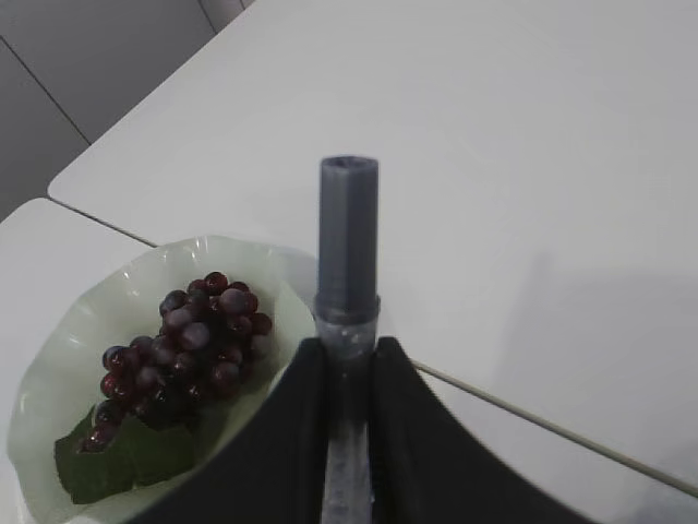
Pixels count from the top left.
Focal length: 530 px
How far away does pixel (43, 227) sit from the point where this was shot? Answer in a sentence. I'd say 61.5 centimeters.
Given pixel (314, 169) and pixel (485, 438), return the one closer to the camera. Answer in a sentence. That would be pixel (485, 438).
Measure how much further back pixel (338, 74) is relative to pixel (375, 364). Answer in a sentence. That's about 53.8 centimeters.
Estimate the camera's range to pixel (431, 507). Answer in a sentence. Pixel (431, 507) sits about 6.2 centimeters away.
